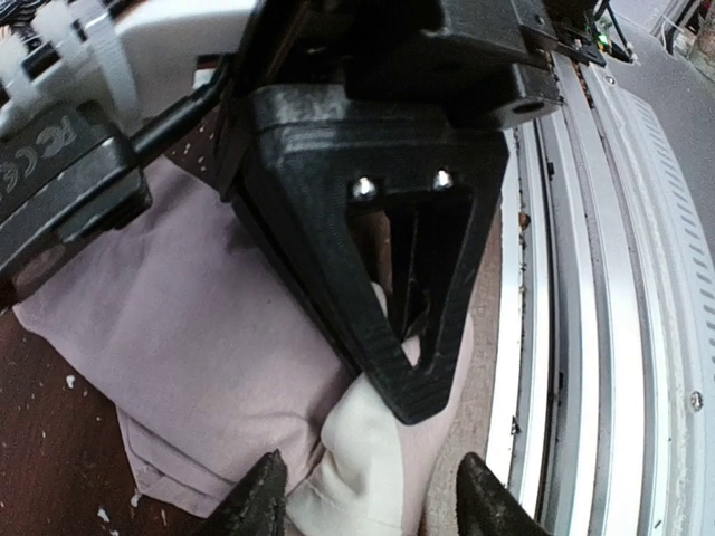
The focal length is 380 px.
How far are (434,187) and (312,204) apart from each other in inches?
1.13

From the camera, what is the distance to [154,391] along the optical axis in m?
0.108

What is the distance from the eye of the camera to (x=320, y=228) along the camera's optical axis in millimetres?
72

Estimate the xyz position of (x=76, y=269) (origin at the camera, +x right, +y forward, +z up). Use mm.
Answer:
(-121, 124, 4)

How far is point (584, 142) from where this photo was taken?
211 mm

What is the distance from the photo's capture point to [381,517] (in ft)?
0.252

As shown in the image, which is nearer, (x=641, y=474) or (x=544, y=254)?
(x=641, y=474)

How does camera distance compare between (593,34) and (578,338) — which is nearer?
(578,338)

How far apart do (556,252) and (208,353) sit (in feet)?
0.563

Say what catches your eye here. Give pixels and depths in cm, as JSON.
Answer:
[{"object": "black housing", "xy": [50, 156], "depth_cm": 4.8}]

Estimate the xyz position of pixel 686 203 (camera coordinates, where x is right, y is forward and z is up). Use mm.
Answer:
(232, 202, 55)

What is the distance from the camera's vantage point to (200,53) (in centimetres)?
6.4

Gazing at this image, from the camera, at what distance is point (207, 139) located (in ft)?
0.540

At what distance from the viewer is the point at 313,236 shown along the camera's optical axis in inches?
2.84

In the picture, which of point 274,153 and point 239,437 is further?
point 239,437

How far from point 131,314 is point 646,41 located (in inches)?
27.08

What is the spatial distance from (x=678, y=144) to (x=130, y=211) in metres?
0.386

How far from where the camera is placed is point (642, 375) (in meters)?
0.140
